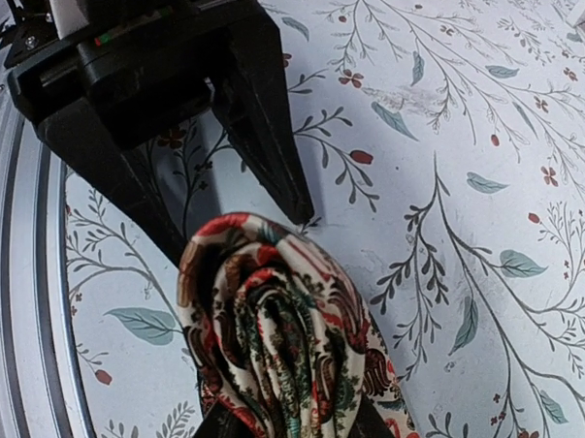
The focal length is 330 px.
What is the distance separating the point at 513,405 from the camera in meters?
0.110

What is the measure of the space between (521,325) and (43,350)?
0.742 ft

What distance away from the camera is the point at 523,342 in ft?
0.397

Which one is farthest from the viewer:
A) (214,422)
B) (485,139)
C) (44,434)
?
(485,139)

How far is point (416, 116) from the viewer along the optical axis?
0.166m

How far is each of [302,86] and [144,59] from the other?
3.84 inches

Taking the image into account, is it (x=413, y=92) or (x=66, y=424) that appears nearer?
(x=66, y=424)

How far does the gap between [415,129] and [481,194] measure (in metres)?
0.048

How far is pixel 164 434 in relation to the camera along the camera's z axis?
0.353 ft

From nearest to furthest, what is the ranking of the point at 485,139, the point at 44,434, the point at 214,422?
the point at 214,422
the point at 44,434
the point at 485,139

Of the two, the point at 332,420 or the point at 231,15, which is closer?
the point at 332,420

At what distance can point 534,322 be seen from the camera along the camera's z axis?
0.124 meters

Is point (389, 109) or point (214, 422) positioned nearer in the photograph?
point (214, 422)

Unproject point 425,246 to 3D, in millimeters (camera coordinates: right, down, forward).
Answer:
(59, 12, 139)

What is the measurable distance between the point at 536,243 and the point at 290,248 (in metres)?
0.140

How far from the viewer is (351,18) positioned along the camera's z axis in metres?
0.199

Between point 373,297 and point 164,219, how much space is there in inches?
3.41

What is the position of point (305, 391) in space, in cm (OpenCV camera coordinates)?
(0.3, 4.1, 7.2)

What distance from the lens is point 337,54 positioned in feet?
0.602

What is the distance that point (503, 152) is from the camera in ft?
0.522

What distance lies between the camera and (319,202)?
146mm

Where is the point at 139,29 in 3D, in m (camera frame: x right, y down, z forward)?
(-0.053, -0.066, 0.094)

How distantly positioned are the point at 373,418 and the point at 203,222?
10.6cm
